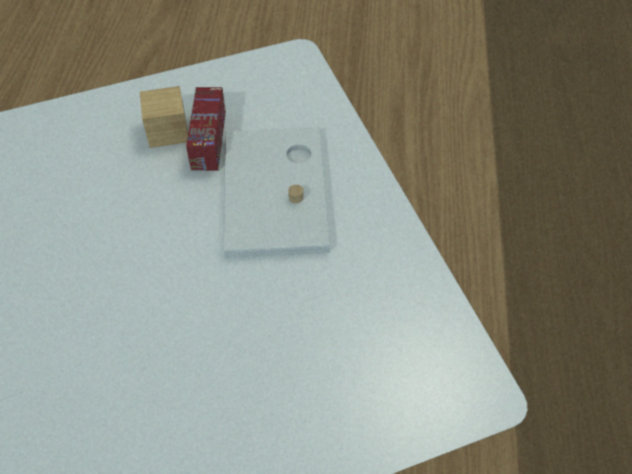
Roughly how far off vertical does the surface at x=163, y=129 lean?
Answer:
0 degrees
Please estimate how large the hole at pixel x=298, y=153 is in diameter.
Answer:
19 millimetres
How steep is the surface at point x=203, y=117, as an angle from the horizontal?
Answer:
0 degrees
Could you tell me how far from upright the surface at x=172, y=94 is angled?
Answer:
90 degrees
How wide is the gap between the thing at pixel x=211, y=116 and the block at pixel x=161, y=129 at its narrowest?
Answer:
5 millimetres
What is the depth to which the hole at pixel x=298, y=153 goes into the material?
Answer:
5 millimetres
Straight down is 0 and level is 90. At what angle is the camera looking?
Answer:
37 degrees
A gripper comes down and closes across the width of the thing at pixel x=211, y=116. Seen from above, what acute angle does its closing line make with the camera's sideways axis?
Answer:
1 degree
